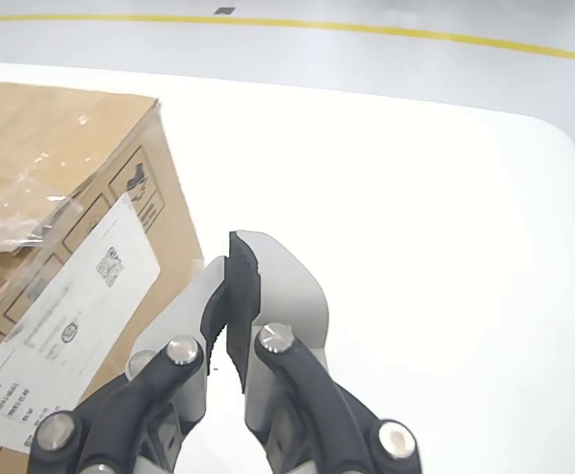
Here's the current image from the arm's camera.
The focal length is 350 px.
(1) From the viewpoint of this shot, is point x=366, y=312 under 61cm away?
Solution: Yes
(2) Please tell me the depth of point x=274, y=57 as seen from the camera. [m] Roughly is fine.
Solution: 1.83m.
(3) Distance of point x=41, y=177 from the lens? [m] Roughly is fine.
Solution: Looks like 0.15m.
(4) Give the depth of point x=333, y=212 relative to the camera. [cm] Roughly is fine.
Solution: Roughly 36cm.
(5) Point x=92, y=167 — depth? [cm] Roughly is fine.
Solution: About 16cm.
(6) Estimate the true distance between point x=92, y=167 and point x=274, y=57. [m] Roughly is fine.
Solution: I get 1.90m.
